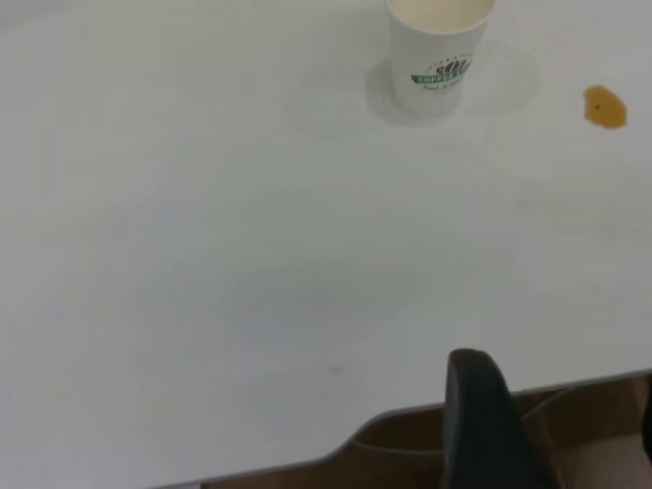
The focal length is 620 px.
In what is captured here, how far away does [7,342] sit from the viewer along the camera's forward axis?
0.494 metres

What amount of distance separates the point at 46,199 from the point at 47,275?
0.075 metres

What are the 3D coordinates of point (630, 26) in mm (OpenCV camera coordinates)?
(294, -223, 623)

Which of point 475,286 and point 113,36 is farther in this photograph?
point 113,36

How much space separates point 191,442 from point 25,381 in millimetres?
138

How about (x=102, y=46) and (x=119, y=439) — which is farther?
(x=102, y=46)

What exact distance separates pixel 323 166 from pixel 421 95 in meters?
0.106

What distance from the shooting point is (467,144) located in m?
0.567

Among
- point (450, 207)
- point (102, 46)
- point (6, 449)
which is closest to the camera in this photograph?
point (6, 449)

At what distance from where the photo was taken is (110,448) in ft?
1.497

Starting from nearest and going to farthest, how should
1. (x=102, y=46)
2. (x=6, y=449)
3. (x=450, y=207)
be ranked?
(x=6, y=449) < (x=450, y=207) < (x=102, y=46)

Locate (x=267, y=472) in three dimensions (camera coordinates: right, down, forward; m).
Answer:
(-0.047, 0.158, 0.450)

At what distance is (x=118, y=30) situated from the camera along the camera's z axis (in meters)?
0.638

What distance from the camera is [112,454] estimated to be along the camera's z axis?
0.454m

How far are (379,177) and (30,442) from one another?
346mm

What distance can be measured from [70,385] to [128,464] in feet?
0.255

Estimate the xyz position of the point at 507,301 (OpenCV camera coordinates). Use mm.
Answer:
(139, 39, 499)

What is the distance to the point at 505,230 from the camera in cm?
52.7

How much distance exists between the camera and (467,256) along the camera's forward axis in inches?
20.38

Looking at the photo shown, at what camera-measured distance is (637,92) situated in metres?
0.587

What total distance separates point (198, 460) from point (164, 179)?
0.246 metres

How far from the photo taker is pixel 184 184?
1.820 feet

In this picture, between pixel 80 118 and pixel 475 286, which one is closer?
pixel 475 286
